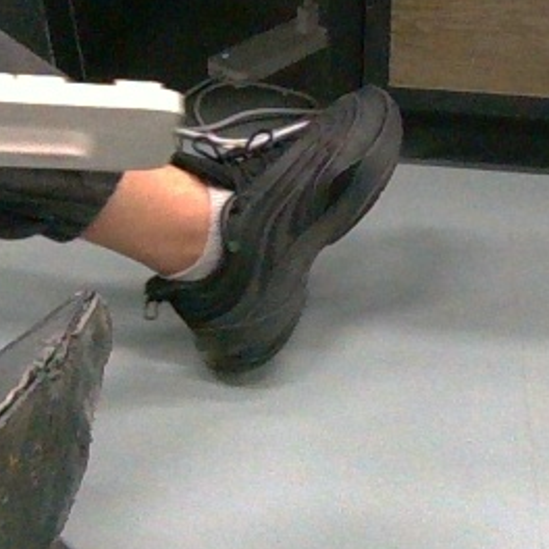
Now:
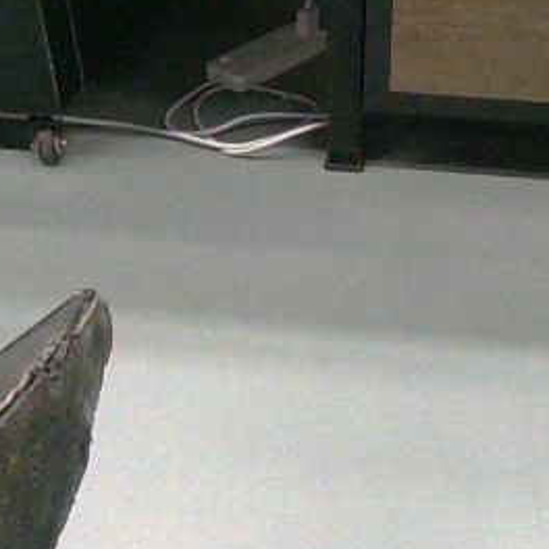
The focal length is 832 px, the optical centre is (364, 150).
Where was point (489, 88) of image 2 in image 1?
[488, 84]
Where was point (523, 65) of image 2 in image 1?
[521, 61]
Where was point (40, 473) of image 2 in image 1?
on the gripper
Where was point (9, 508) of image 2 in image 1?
on the gripper
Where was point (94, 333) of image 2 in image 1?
on the gripper
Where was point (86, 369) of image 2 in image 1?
on the gripper
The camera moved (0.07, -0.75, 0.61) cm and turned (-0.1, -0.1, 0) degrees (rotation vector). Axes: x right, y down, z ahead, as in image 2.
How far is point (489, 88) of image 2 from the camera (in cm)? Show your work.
Match in image 1: (488, 84)
Lens distortion: small
With the camera's turn undone = (488, 84) rotated by (0.1, 0.1, 0) degrees = (490, 83)
Parallax in y = 83 − 88 = -5 px, too small to triangulate
Depth ≈ 96.2 cm
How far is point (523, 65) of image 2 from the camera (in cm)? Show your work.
Match in image 1: (521, 61)
Lens distortion: small
With the camera's turn undone = (521, 61) rotated by (0.1, 0.1, 0) degrees = (523, 60)
Parallax in y = 60 − 65 = -5 px, too small to triangulate
Depth ≈ 94.0 cm
